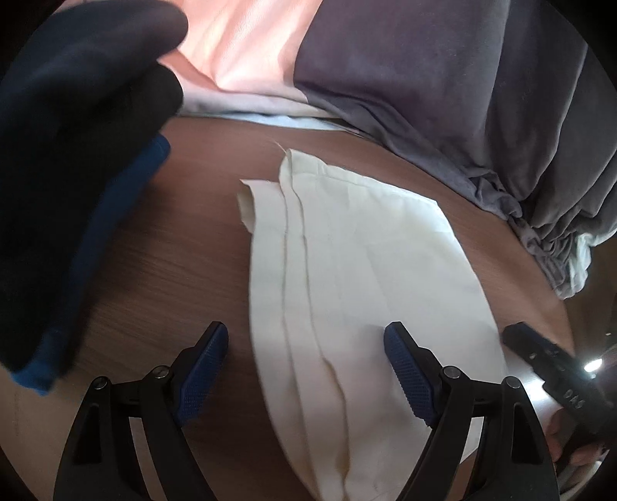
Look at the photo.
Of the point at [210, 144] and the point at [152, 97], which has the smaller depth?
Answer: Of the point at [210, 144] and the point at [152, 97], the one in front from the camera's view is the point at [152, 97].
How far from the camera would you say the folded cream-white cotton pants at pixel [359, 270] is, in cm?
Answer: Relative to the camera, the folded cream-white cotton pants at pixel [359, 270] sits at a depth of 16.5 cm.
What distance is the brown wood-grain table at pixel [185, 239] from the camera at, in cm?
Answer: The camera sees the brown wood-grain table at pixel [185, 239] at a depth of 16.0 cm.
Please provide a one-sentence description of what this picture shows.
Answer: An open black gripper is positioned over a folded cream-white fabric item on a brown table, with dark folded fabric at the left, pink and grey fabric at the back, and a second black gripper device at the right.
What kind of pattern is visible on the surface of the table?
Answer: Wood grain
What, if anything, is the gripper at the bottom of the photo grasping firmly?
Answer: Nothing; its jaws are open
